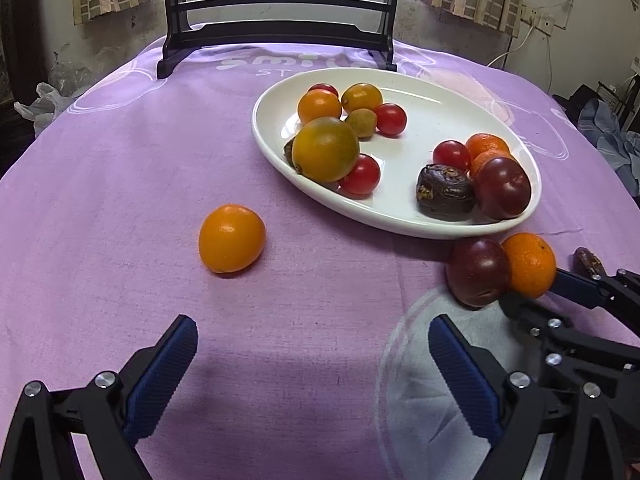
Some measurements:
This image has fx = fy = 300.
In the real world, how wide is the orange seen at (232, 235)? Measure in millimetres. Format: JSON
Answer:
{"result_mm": 36}
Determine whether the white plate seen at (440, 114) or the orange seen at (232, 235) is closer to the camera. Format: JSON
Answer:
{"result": "orange"}
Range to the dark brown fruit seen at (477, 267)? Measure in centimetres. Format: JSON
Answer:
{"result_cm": 13.9}
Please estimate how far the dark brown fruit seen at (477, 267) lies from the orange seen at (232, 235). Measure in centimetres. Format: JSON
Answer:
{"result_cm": 12.9}
